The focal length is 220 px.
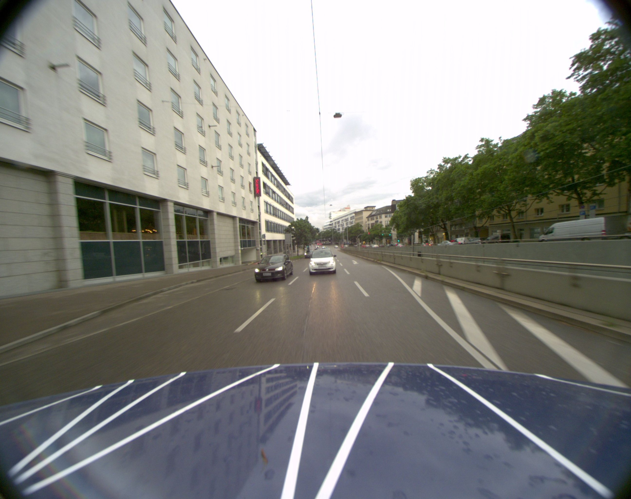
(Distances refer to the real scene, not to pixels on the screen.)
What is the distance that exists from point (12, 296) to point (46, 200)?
3951 mm

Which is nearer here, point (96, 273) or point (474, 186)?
point (96, 273)

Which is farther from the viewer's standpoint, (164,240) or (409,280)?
(164,240)

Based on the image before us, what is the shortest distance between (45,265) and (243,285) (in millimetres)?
7869

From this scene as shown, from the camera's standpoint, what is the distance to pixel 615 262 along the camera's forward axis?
1018cm

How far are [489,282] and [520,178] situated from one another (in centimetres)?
3020

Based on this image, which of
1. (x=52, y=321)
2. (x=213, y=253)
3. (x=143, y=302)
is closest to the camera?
(x=52, y=321)

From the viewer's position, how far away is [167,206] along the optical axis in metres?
15.6

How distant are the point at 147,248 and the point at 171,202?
3757mm

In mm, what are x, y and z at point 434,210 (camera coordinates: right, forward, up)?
(32666, 61409, 11379)

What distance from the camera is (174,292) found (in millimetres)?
9985

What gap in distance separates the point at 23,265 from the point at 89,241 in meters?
2.82

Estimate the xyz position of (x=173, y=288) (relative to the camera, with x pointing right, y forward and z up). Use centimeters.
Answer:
(-680, 1050, -172)

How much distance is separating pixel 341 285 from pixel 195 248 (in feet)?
50.3

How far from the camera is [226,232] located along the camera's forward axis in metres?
25.3

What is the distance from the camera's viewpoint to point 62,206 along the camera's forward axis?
9.43m

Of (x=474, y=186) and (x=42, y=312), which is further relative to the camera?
(x=474, y=186)

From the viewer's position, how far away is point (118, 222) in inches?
514

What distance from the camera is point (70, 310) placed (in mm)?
6458

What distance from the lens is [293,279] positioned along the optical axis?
1295cm

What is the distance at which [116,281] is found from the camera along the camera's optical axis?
1223 centimetres

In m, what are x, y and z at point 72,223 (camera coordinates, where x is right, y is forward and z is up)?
(-10.77, 9.78, 1.27)

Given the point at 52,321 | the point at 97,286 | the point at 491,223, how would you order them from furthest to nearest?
the point at 491,223 → the point at 97,286 → the point at 52,321
